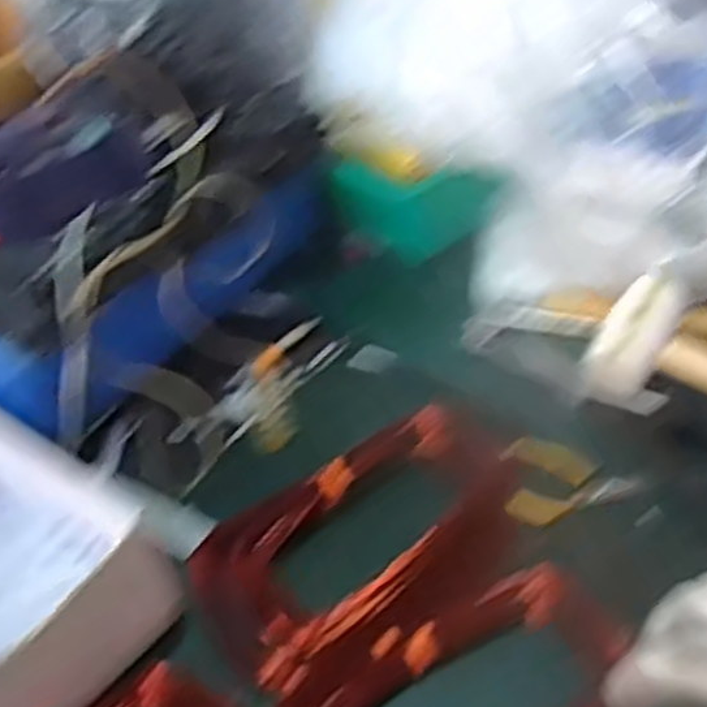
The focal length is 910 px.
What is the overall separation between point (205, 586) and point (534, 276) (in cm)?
31.5

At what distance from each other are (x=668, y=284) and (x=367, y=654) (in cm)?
30.3

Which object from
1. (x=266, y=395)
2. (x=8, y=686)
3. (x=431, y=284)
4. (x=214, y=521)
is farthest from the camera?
(x=431, y=284)

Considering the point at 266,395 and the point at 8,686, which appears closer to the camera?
the point at 8,686

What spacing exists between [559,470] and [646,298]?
13.0cm

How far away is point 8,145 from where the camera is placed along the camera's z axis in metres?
0.61

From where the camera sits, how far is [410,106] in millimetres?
641

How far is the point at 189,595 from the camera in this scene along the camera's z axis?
0.53 meters

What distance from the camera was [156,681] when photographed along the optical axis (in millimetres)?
480

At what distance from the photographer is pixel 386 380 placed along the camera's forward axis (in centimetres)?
65.7

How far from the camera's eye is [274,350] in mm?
667

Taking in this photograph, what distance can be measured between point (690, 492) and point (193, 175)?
38.5 centimetres

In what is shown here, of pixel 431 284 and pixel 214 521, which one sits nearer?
pixel 214 521

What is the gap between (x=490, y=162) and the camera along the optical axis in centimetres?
63.6

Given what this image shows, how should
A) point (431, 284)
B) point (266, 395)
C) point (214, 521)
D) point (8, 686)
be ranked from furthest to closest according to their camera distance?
point (431, 284) → point (266, 395) → point (214, 521) → point (8, 686)

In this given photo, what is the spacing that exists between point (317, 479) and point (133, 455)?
14.3cm

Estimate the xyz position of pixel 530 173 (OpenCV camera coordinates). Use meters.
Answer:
(0.124, -0.126, 0.626)

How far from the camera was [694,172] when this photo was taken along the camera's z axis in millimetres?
667

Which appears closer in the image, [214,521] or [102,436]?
[214,521]

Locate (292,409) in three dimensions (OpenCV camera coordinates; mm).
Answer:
(-40, 37, 626)

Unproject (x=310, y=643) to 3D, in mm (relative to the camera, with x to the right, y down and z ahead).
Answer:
(-21, 154, 497)

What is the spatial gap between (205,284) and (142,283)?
6.1cm

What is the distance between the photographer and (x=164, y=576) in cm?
52.3
